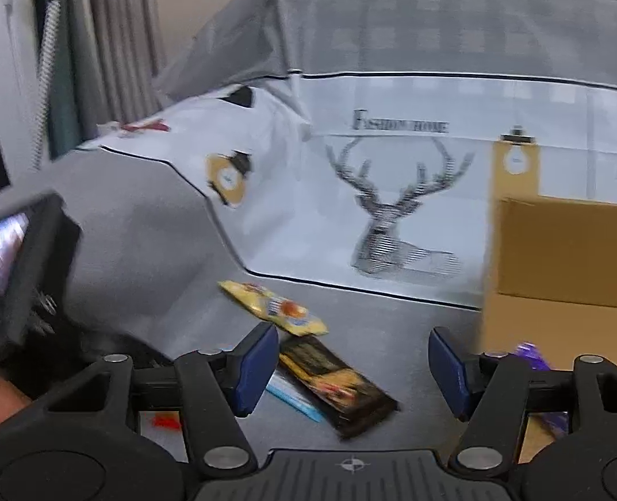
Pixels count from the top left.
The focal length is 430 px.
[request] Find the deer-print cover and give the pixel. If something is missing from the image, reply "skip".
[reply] [398, 203]
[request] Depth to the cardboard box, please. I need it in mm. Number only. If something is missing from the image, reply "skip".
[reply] 301
